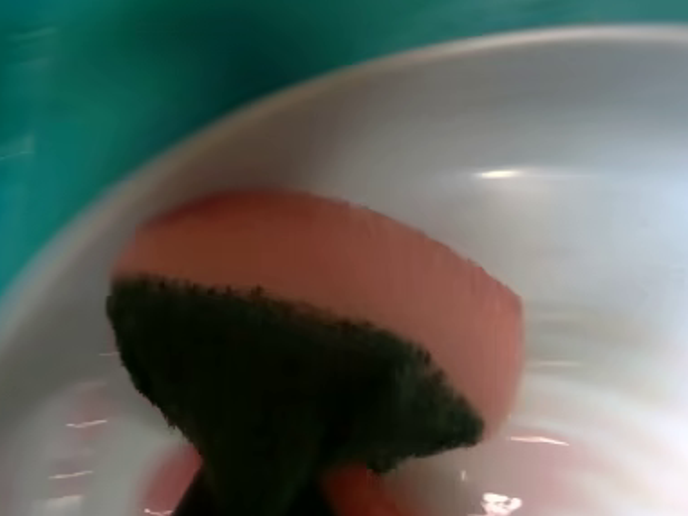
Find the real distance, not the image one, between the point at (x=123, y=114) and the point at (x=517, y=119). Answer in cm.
6.0 centimeters.
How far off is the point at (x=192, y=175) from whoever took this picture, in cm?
9.1 centimeters.
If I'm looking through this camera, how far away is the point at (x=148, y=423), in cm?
10.3 centimeters.
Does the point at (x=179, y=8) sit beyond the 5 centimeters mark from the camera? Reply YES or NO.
YES.
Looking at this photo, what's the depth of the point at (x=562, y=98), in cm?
8.9 centimeters.
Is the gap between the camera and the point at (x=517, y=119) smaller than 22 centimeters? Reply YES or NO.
YES.
